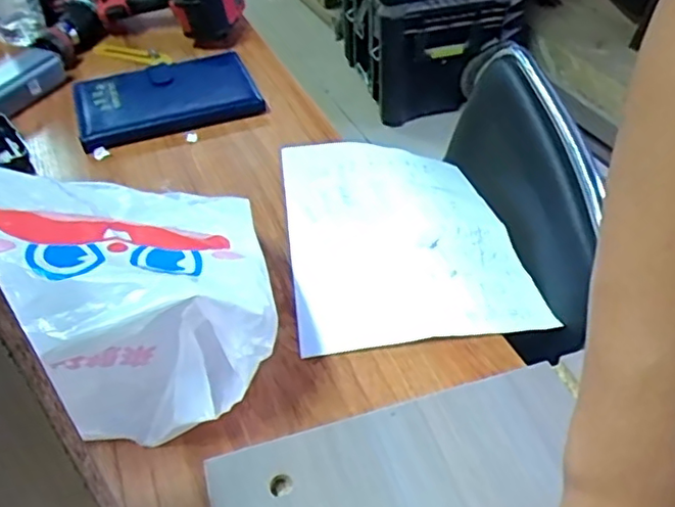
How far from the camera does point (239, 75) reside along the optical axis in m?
0.799

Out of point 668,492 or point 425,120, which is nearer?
point 668,492

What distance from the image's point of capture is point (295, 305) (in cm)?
54.5

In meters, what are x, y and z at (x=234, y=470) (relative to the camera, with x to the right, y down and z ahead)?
(-0.066, 0.140, 0.417)

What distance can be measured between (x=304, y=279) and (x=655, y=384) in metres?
0.308

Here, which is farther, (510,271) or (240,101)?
(240,101)

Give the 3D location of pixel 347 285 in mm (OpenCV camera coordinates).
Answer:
(9, 28, 560)

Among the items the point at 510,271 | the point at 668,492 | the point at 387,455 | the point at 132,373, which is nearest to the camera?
the point at 668,492

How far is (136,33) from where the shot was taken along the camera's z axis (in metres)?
0.919

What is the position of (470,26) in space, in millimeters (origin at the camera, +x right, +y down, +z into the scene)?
(381, -652, 1860)

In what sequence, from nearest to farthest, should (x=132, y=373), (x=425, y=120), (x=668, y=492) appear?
1. (x=668, y=492)
2. (x=132, y=373)
3. (x=425, y=120)

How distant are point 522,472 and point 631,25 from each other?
199.7 cm

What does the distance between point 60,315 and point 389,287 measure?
27.0 cm

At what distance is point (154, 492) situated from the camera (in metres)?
0.429

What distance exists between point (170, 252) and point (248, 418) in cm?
13.5

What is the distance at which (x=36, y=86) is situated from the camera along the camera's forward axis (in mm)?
790

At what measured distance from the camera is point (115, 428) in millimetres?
461

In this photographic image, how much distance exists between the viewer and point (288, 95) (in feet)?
2.610

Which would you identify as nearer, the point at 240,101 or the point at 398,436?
the point at 398,436

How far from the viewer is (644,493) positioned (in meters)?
0.314

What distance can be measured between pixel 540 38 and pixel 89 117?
171.4 cm

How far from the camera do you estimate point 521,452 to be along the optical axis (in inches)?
16.26

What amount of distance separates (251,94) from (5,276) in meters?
0.446
